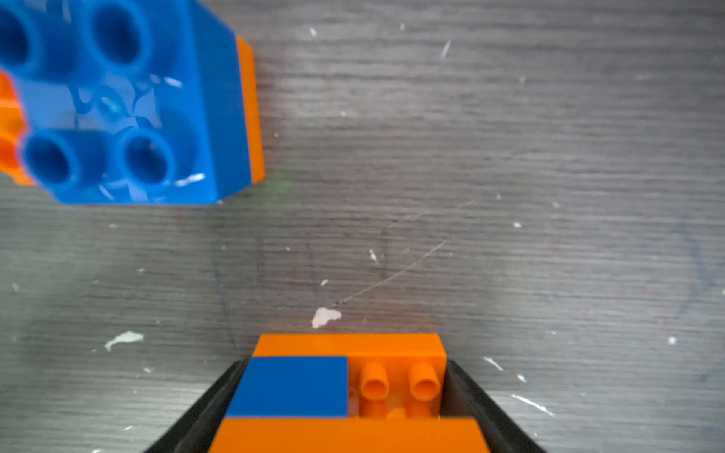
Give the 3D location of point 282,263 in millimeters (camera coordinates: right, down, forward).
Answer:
(-23, 11, 82)

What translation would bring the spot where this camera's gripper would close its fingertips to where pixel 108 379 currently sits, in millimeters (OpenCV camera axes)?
(-96, 4, 3)

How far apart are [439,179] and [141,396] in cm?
13.6

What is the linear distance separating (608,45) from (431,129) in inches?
1.80

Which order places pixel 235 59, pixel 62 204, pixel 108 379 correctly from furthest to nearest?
pixel 108 379
pixel 62 204
pixel 235 59

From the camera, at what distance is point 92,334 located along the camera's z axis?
0.09 meters

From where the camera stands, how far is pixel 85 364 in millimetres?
96

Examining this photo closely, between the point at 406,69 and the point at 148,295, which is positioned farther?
the point at 148,295

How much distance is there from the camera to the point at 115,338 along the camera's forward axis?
0.09 metres

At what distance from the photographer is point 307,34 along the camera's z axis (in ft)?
0.21

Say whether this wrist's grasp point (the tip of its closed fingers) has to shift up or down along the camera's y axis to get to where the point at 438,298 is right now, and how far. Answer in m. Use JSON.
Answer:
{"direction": "up", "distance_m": 0.029}

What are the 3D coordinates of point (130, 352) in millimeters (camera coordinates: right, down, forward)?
(-83, 43, 94)

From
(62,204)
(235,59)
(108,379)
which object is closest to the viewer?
(235,59)

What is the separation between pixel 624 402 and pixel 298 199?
140 millimetres

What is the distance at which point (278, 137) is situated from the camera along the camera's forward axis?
2.76 inches

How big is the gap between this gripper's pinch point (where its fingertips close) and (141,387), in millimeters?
84

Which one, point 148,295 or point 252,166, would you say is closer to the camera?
point 252,166

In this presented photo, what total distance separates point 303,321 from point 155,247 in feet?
0.17

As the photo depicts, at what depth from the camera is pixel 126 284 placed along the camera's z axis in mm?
85

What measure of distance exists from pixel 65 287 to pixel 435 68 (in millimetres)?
134

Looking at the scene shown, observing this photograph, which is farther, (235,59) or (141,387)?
(141,387)

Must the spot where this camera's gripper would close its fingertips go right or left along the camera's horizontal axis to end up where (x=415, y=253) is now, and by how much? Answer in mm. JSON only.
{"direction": "right", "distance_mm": 19}

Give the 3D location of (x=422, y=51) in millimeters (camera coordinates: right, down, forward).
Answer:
(17, -41, 63)

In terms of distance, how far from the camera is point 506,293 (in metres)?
0.08

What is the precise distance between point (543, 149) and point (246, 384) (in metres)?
0.10

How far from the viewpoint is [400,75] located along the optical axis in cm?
6.5

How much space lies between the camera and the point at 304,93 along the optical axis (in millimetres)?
67
